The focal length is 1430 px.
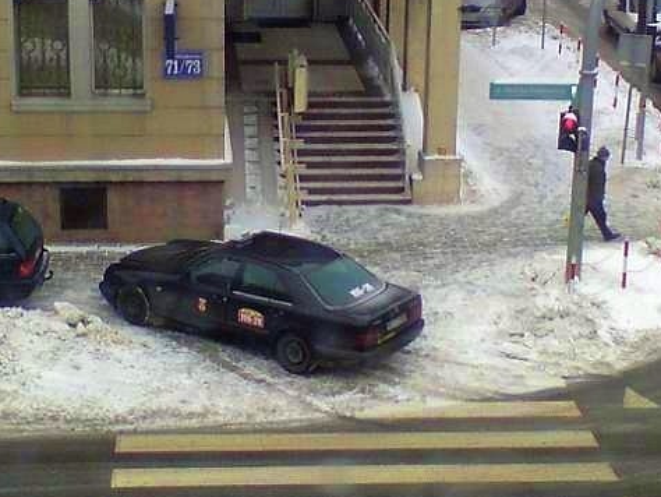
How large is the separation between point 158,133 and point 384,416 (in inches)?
314

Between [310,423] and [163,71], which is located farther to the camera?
[163,71]

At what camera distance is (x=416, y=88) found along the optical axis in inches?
1078

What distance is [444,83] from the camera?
81.6ft

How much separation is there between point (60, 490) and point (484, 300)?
762cm

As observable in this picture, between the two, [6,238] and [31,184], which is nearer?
[6,238]

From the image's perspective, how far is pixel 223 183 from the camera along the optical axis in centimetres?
2264

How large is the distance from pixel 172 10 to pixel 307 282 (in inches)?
247

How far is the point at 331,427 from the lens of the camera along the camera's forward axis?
1584cm

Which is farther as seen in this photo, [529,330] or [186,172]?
[186,172]

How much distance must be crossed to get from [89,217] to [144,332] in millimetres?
4702

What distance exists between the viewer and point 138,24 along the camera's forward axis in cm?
2219

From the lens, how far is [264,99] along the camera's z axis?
27.2 metres

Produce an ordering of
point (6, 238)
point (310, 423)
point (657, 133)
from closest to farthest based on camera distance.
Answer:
point (310, 423)
point (6, 238)
point (657, 133)

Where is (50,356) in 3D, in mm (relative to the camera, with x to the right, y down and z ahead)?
(-3326, 1286, 17039)

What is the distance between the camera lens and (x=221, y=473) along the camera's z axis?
14.5m

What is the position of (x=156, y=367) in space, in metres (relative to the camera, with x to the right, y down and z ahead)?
(-2.08, 1.43, 17.18)

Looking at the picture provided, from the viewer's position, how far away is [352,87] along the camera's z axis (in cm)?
2729

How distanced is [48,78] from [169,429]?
8580 mm

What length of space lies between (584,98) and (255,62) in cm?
1081

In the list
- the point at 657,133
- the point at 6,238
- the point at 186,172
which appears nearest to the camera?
the point at 6,238

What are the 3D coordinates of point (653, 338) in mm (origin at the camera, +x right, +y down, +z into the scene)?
(4209, 1172, 18781)

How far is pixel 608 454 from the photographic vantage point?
49.8 ft
